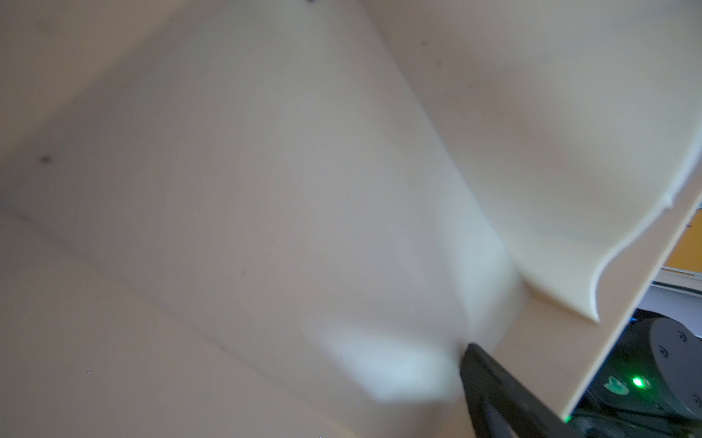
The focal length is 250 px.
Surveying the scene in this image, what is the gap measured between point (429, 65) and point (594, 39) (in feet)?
0.102

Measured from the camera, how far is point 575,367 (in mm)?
92

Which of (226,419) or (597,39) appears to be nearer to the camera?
(597,39)

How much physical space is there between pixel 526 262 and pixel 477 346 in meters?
0.040

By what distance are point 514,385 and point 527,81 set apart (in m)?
0.077

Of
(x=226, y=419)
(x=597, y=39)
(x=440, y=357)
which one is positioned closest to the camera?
(x=597, y=39)

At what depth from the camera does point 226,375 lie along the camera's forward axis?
0.068m

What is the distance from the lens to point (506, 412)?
0.070 meters

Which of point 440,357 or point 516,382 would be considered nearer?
point 516,382

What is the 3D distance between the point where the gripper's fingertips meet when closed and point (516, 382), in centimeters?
5.6

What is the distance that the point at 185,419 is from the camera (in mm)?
64

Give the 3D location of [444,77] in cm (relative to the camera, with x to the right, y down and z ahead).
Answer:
(2.6, -3.4, 6.3)

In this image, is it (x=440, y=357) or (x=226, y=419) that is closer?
(x=226, y=419)

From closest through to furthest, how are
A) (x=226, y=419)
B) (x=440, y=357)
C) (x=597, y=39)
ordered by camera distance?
(x=597, y=39) → (x=226, y=419) → (x=440, y=357)

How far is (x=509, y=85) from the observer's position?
5.7 cm

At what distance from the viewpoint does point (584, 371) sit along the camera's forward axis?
91 millimetres

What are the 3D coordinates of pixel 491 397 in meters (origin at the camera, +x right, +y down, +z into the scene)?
(0.047, 0.053, 0.077)

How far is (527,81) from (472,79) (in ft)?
0.037

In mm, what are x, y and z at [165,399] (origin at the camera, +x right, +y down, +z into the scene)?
(-45, 43, 62)

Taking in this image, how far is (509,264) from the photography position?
105mm

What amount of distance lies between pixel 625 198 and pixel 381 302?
0.069 metres

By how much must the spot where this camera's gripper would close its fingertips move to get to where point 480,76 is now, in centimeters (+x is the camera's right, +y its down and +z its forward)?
(3.3, -8.3, -3.6)

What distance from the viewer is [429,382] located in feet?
0.311

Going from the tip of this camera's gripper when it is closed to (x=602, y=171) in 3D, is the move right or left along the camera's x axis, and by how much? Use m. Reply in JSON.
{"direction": "right", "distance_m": 0.062}

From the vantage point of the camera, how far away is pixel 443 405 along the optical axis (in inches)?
3.86
